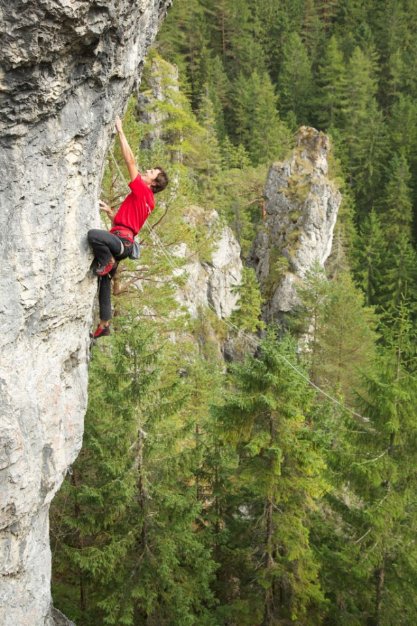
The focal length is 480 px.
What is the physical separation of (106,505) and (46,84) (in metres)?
6.36

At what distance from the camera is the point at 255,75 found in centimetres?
4309

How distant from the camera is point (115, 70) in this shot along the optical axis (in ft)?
14.8

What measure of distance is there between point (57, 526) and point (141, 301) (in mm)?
5305

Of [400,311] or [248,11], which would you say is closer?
[400,311]

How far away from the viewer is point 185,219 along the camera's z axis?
2595 centimetres

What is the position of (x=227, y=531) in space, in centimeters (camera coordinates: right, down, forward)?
(34, 401, 887)

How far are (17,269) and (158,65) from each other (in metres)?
24.7

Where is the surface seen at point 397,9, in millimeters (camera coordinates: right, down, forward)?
(18638, -29976, 47719)

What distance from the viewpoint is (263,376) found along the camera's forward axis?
8.07 m

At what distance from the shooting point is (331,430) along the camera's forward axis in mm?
9016

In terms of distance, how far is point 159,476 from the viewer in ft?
27.5

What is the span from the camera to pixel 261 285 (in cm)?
2909

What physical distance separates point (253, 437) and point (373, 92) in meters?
43.7

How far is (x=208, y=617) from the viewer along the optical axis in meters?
7.82

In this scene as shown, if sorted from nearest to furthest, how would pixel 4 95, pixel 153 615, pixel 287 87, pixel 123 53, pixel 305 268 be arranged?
pixel 4 95
pixel 123 53
pixel 153 615
pixel 305 268
pixel 287 87

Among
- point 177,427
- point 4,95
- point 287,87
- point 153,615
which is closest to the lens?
point 4,95

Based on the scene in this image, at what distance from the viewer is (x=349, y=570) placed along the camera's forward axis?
28.4 ft

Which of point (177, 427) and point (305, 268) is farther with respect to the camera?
point (305, 268)

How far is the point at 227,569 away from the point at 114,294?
21.7ft

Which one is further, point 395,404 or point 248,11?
point 248,11

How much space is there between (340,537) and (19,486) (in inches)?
281

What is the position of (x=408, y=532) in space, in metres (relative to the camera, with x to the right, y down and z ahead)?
(3.32, 3.64, 8.03)
